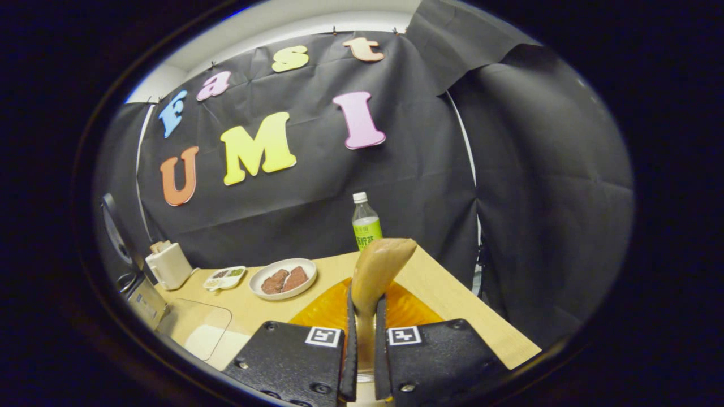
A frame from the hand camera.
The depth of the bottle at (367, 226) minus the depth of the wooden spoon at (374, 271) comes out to 0.29 m.
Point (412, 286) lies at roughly 0.32 m from the camera.
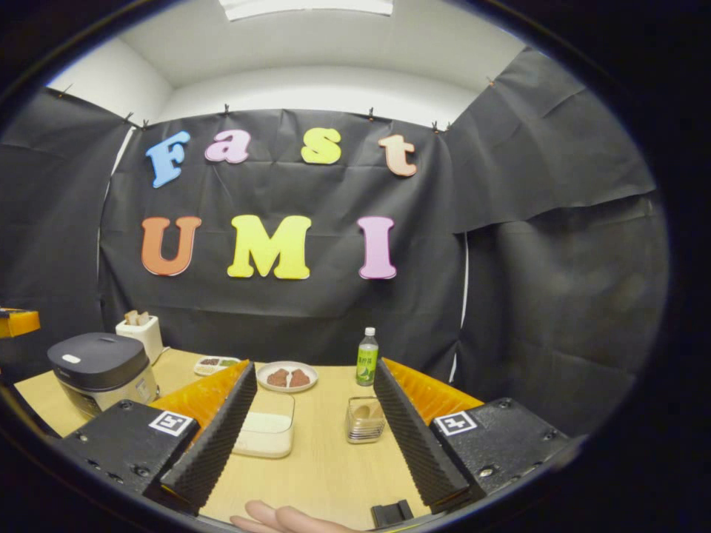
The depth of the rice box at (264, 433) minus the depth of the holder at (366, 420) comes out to -0.06 m.
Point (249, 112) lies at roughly 0.89 m from the camera.
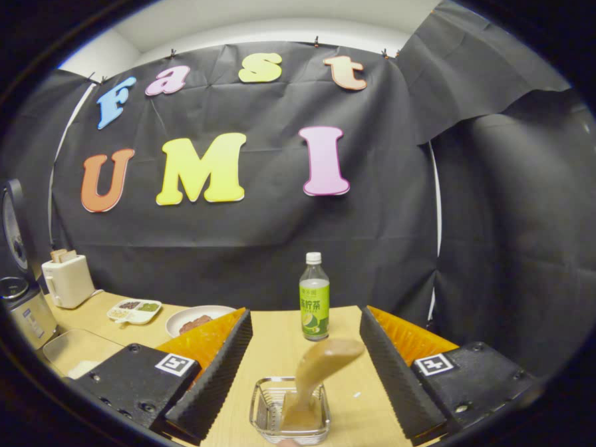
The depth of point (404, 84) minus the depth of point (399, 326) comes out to 0.59 m.
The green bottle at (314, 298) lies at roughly 0.38 m from the camera.
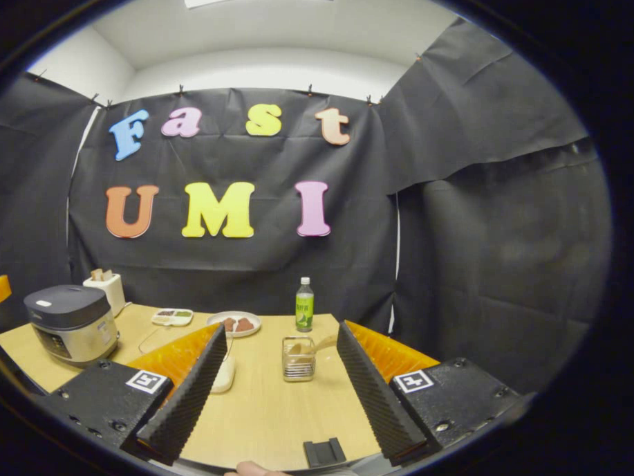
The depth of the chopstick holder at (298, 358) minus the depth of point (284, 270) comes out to -0.62 m.
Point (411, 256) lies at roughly 0.99 m from the camera.
